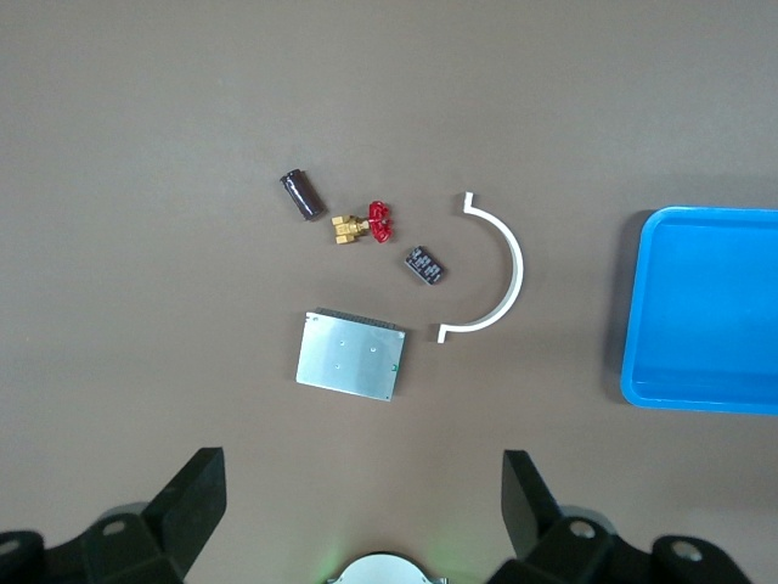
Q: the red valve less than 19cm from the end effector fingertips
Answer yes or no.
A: no
